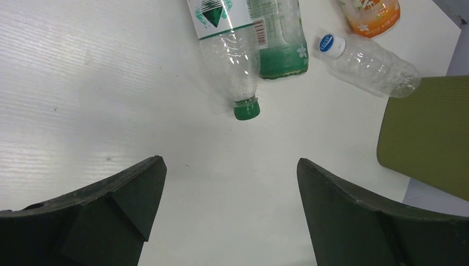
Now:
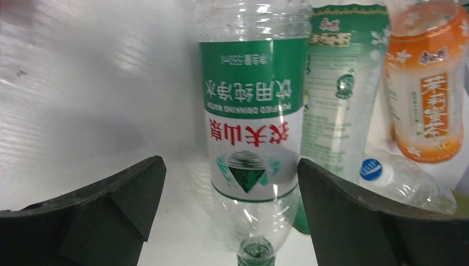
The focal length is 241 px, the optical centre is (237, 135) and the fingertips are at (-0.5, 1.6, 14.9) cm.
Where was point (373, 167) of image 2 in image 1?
[328, 40]
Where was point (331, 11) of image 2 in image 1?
out of view
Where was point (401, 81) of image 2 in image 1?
out of view
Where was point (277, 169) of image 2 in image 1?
[230, 6]
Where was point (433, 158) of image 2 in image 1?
[379, 28]
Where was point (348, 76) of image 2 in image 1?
out of view
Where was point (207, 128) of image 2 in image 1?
out of view
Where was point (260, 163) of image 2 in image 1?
[218, 2]
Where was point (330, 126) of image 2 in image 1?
out of view
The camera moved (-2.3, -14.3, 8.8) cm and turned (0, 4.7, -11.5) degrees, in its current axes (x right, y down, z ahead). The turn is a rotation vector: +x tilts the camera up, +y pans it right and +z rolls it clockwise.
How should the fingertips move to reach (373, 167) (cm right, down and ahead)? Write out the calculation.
In image 1: (328, 40)
Lens distortion: small
Corrected for the turn = (328, 40) rotated by (0, -4.7, 11.5) degrees = (323, 60)
Shift in y = 60 - 167 = -107 px
Pixels from centre = 60 - 135 = -75 px
Depth = (focal length × move down - pixels from centre × move ahead) / shift = (241 × (-14.3) - (-75) × 8.8) / (-107) = (-3446.3 - (-660)) / (-107) = -2786.3 / (-107) = 26.0 cm
Right of the camera ≈ 14.8 cm
Down from the camera ≈ 3.5 cm
From the fingertips = (right, down, depth) - fingertips = (14.8, 3.5, 26.0) - (-0.5, 1.6, 14.9) = (15.3, 1.9, 11.1) cm
Between the fingers? no
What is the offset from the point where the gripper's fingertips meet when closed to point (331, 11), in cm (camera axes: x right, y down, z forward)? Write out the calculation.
In image 1: out of view, so can't triangulate
Depth by eye ≈ 14.3 cm
Right of the camera = (x - centre x) × depth / focal length = (331 - 237) × 14.3 / 241 = 5.6 cm
Down from the camera = (y - centre y) × depth / focal length = (11 - 135) × 14.3 / 241 = -7.4 cm
From the fingertips = (right, down, depth) - fingertips = (5.6, -7.4, 14.3) - (-0.5, 1.6, 14.9) = (6.1, -9.0, -0.6) cm
Between the fingers? no
